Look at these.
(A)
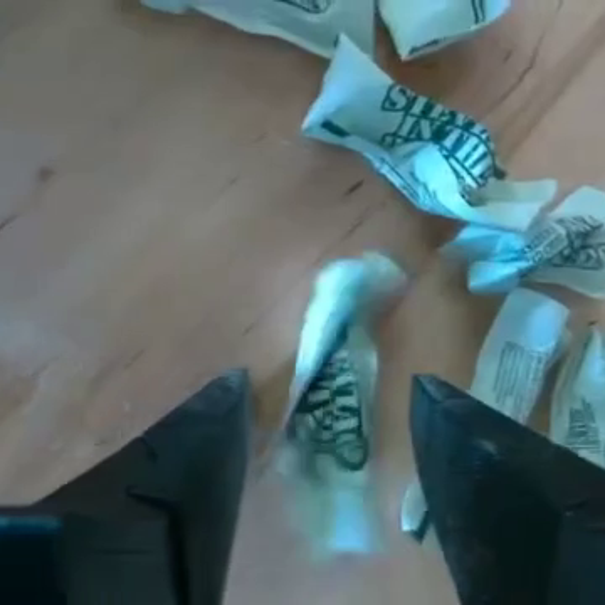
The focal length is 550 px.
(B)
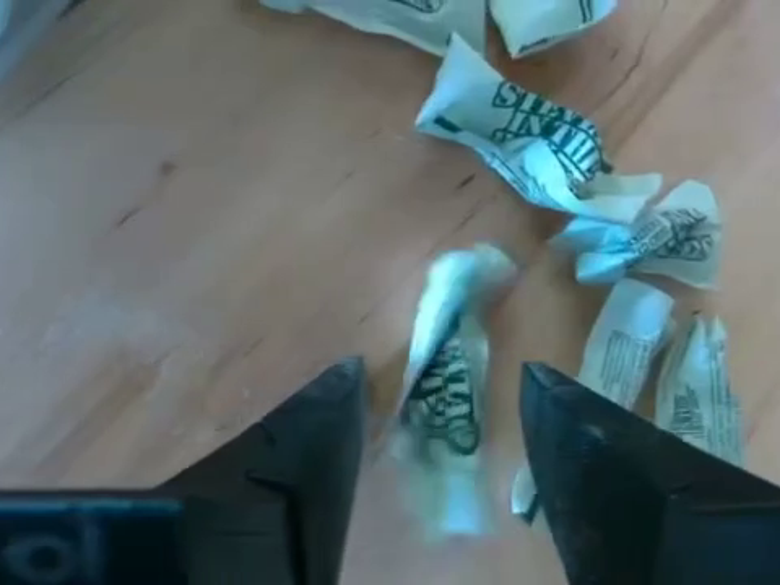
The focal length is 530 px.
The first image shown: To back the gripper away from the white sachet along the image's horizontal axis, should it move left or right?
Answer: left
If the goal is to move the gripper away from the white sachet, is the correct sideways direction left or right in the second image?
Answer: left
